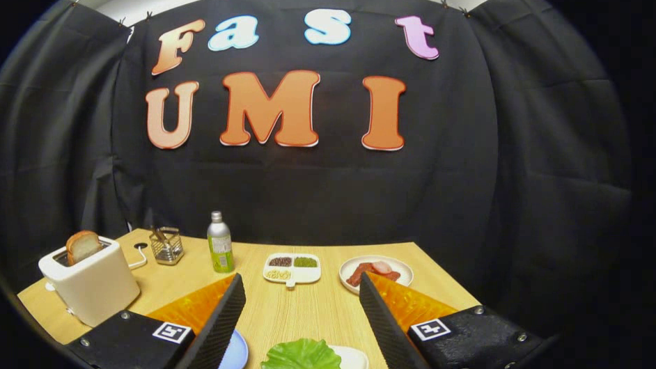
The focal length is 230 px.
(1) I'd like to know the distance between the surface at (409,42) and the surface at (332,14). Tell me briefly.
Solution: It comes to 334 mm.
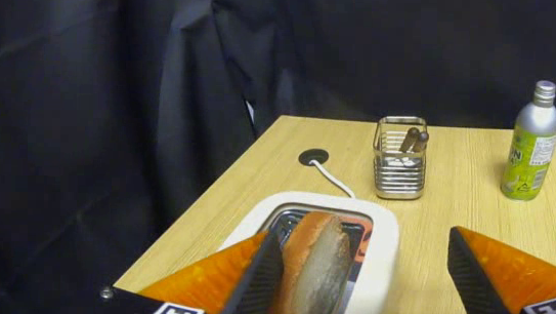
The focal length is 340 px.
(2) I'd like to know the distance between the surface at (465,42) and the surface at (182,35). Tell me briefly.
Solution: It comes to 627 mm.
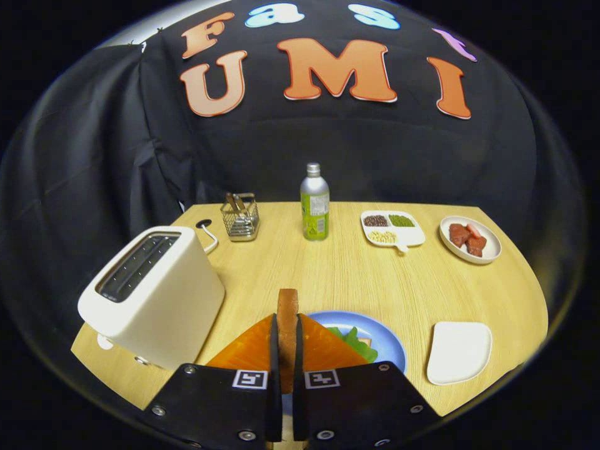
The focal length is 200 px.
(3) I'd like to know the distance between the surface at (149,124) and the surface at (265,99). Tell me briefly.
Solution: It comes to 545 mm.
